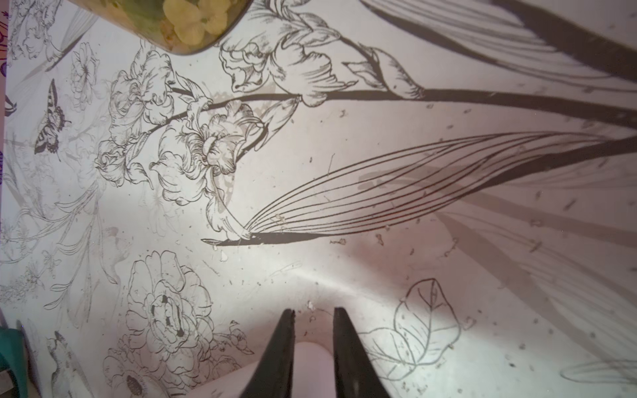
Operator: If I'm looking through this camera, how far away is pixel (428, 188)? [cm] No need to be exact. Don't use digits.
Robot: eleven centimetres
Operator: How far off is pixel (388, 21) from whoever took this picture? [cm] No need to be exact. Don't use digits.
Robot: twelve centimetres
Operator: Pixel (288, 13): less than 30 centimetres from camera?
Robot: yes
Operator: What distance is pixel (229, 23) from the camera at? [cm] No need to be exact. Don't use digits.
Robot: fifteen centimetres
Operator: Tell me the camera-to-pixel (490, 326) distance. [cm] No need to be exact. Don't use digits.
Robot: ten centimetres
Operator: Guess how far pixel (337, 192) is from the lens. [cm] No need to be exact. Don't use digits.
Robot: thirteen centimetres
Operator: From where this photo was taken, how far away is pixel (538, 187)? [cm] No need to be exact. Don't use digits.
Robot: ten centimetres
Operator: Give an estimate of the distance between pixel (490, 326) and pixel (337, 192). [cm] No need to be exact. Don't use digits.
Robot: nine centimetres
